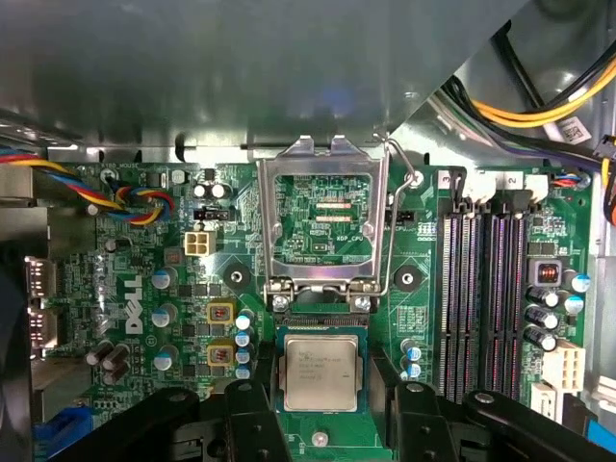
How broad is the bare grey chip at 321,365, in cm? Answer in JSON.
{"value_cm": 3.2}

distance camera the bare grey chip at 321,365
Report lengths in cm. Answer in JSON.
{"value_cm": 15.6}

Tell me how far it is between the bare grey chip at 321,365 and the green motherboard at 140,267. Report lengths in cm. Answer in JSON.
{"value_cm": 9.0}

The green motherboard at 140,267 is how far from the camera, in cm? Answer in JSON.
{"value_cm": 16.8}

